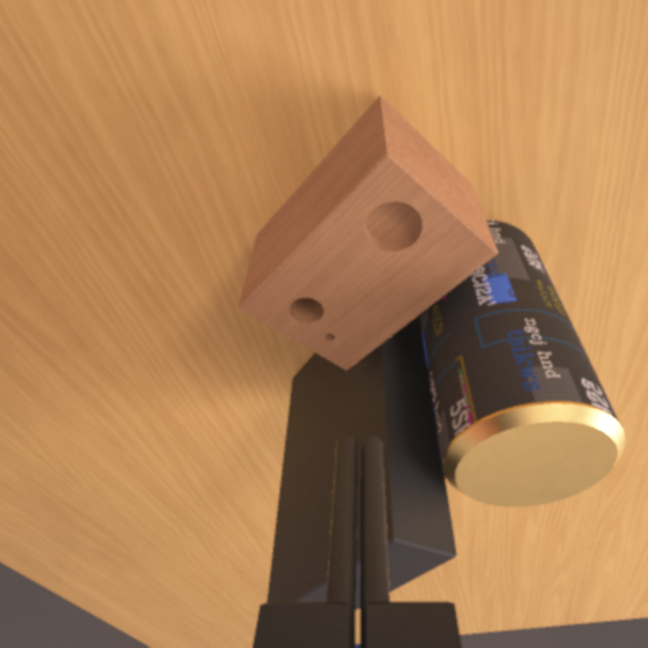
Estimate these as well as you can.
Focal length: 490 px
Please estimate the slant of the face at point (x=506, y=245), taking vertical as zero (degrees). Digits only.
0
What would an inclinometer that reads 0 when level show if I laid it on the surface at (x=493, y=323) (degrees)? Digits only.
90
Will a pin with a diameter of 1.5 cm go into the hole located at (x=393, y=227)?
Yes.
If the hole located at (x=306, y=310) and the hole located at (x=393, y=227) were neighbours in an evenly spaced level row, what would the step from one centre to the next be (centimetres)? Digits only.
5.4
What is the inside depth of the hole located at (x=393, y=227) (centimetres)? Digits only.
0.6
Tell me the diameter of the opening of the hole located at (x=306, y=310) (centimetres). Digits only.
1.5
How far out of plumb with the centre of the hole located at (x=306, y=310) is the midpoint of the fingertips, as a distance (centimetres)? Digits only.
3.3
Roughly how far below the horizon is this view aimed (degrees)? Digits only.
47
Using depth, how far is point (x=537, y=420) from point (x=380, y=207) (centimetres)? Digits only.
9.4
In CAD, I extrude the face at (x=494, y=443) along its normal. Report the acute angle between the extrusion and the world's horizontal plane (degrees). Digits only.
89
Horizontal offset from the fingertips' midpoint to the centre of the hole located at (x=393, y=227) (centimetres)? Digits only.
2.1
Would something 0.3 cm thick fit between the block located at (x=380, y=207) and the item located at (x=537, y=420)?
Yes.
